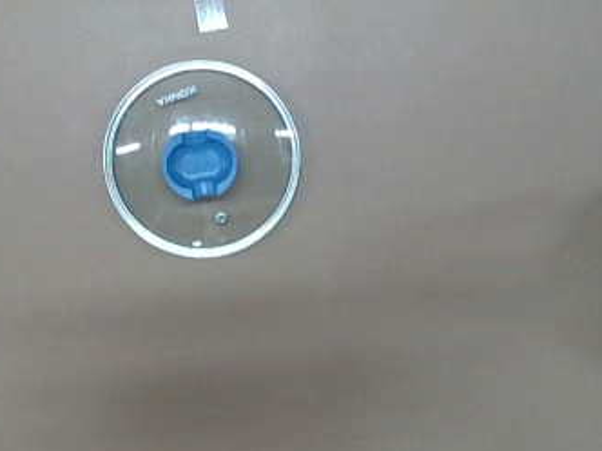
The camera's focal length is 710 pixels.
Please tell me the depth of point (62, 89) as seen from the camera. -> 599 millimeters
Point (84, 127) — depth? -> 605 millimeters
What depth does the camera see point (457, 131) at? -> 636 millimeters
